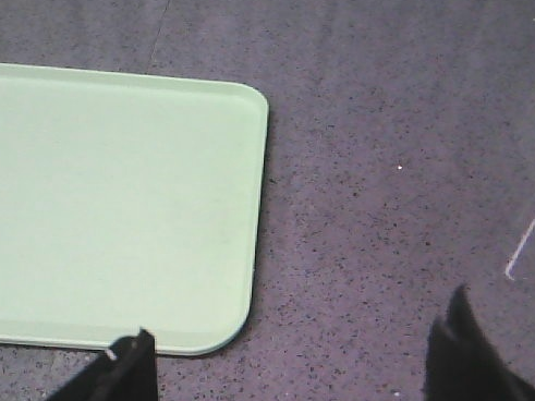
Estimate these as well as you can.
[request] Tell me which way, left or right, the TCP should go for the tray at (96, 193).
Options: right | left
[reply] left
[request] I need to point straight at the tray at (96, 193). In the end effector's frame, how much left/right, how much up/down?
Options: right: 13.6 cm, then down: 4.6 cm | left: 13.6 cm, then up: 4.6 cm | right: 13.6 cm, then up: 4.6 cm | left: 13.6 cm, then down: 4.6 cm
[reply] left: 13.6 cm, then down: 4.6 cm
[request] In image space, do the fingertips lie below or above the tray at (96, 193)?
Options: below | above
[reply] below
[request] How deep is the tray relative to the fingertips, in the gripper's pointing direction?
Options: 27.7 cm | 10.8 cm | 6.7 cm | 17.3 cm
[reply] 27.7 cm
